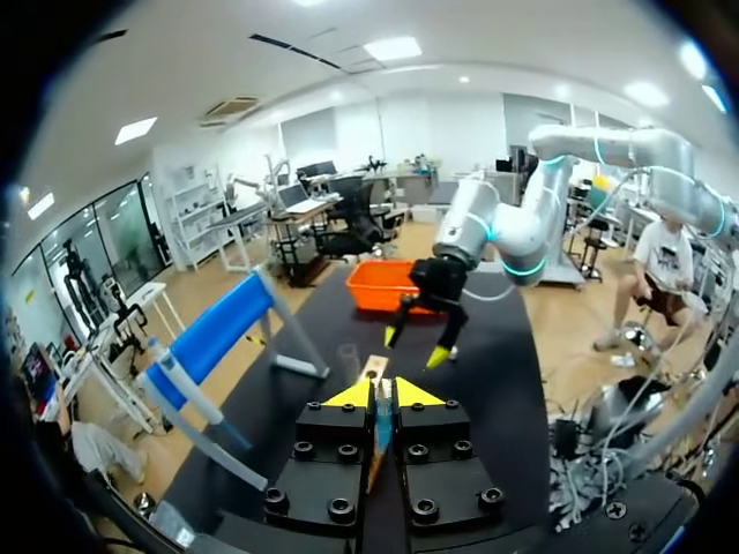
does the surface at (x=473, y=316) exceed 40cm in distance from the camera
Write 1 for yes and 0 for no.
1

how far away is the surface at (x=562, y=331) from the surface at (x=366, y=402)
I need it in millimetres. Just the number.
1965

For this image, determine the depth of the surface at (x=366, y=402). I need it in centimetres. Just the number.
9.4

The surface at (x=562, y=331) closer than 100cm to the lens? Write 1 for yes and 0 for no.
0

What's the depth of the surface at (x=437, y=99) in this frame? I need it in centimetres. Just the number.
376.1

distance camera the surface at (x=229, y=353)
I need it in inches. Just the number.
66.0

